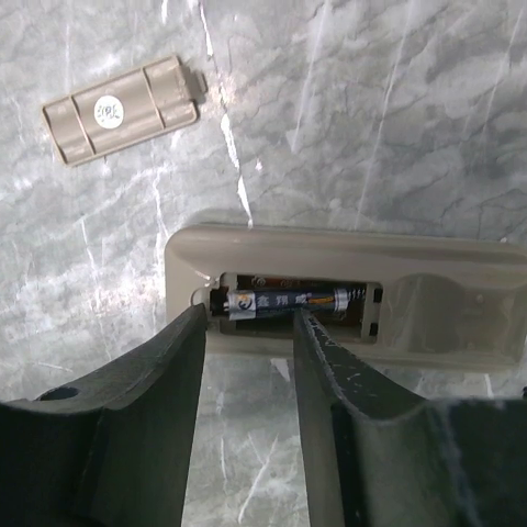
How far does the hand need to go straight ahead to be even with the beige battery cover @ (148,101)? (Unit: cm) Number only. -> 6.3
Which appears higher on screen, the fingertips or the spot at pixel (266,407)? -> the fingertips
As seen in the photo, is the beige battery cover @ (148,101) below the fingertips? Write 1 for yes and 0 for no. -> 0
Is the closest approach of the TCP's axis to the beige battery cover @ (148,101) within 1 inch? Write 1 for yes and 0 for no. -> 0
